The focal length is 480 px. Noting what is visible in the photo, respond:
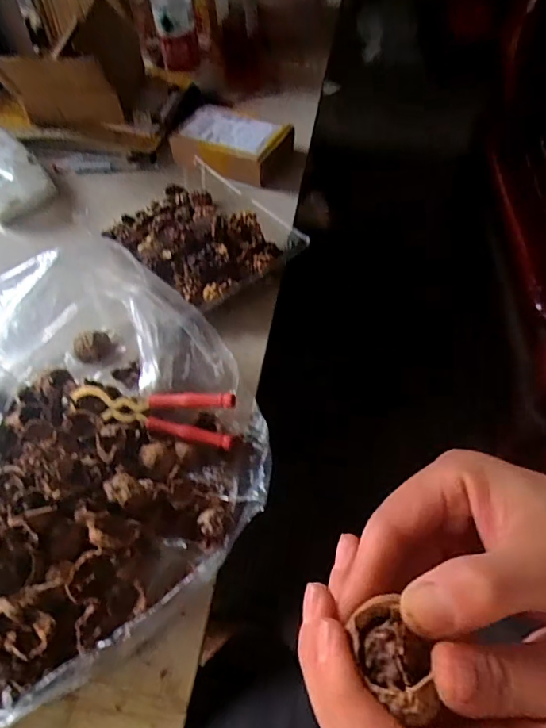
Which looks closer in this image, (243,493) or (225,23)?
(243,493)

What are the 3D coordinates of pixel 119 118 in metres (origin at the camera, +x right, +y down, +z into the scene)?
(-0.212, -0.338, 0.662)

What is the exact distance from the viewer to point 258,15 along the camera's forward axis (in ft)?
2.411

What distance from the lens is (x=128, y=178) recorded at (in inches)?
25.43

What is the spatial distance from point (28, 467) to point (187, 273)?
240mm

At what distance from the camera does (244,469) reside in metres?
0.424

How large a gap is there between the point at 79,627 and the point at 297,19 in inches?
33.70

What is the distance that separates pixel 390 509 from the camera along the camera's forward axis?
199 mm

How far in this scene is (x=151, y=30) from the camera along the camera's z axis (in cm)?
71.2

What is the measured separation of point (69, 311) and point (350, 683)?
45.7 cm

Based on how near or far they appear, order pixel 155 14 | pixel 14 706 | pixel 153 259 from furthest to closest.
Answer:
pixel 155 14
pixel 153 259
pixel 14 706

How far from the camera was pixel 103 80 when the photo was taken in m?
0.608

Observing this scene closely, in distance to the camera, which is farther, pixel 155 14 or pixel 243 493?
pixel 155 14

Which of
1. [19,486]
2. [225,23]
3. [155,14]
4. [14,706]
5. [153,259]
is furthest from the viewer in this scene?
[225,23]

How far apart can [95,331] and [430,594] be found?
0.426 meters

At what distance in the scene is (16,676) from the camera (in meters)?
0.324

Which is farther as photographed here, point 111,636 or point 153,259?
point 153,259

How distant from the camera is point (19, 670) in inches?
12.82

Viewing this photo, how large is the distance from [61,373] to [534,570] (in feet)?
1.388

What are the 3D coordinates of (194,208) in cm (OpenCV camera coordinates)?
(-9.5, -19.0, 58.6)

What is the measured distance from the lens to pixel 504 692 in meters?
0.153

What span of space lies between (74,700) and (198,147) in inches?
23.15

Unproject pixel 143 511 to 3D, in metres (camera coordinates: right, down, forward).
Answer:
(-0.102, 0.116, 0.378)
